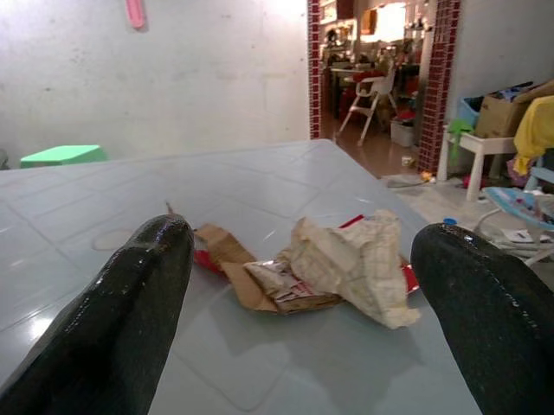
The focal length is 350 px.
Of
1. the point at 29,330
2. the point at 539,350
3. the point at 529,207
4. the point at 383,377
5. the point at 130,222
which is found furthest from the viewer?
the point at 529,207

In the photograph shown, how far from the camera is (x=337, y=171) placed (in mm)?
632

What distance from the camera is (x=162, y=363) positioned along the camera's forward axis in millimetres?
79

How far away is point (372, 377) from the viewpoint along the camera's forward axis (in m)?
0.231

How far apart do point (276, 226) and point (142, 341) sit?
0.374 m

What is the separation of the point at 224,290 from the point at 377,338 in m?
0.141

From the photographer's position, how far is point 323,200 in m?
0.510

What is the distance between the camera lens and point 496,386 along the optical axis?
0.069 m

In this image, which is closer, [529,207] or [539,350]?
[539,350]

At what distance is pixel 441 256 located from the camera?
89 mm

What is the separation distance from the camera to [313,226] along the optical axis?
1.023 ft

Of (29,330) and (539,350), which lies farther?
(29,330)

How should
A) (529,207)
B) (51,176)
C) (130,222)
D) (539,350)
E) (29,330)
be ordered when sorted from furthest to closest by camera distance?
1. (529,207)
2. (51,176)
3. (130,222)
4. (29,330)
5. (539,350)

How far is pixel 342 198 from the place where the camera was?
0.513 metres

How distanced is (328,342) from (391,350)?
0.045 meters

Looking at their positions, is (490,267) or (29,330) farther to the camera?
(29,330)

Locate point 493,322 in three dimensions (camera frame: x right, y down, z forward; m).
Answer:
(0.043, 0.023, 0.069)

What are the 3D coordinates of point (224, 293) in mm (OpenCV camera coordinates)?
(-49, 78, 321)

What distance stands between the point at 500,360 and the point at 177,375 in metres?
0.223

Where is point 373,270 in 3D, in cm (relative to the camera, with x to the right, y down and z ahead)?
(7.6, 5.0, 28.1)

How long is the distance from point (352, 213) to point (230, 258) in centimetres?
19.0

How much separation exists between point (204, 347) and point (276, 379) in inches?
2.44

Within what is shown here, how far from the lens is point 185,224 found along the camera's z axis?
10.0 centimetres
